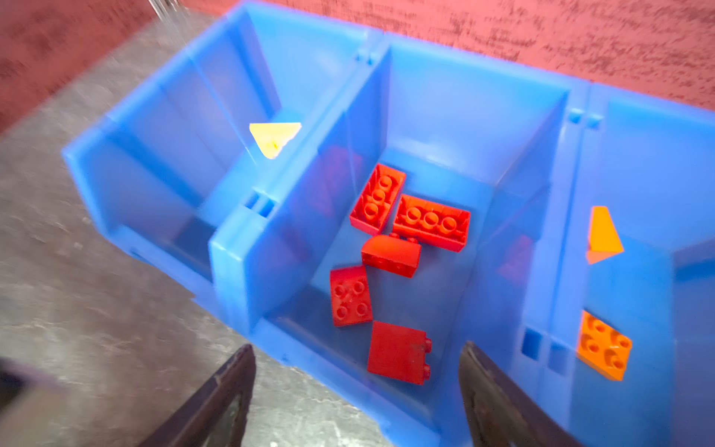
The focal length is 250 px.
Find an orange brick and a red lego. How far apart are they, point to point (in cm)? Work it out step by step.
Orange brick: pixel (604, 345), depth: about 18.5 cm
Red lego: pixel (400, 345), depth: about 17.9 cm
Gap in the image plane: about 15.2 cm
Depth gap = 18.5 - 17.9 = 0.6 cm
Straight-line distance = sqrt(gap in the image plane^2 + depth gap^2) = sqrt(15.2^2 + 0.6^2) = 15.2 cm
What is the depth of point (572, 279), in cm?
11.6
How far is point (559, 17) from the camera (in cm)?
27.0
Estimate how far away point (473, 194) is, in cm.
26.1
